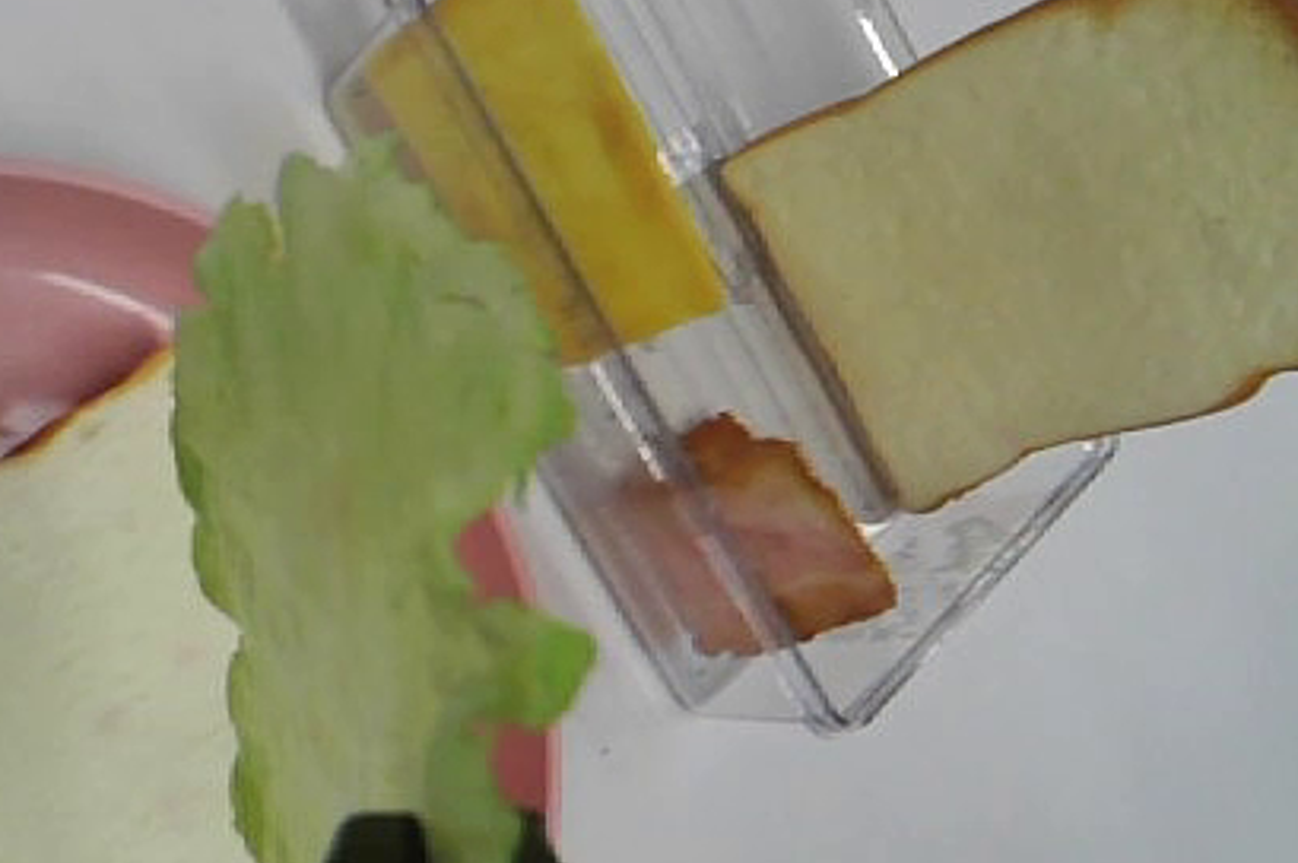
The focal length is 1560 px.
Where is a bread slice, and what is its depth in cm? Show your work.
Pixel: (1109, 217)
Opposite edges: (986, 29), (1177, 416)
Size in pixels = sqrt((1177 - 986)**2 + (416 - 29)**2) = 432 px
True size ~ 10.1 cm
Depth = focal length * true size / size in pixels = 1560 * 10.1 / 432 = 36.5 cm
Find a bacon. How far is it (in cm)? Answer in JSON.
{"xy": [804, 553], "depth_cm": 31.4}
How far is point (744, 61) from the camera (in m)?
0.44
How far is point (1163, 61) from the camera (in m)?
0.34
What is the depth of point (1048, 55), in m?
0.35
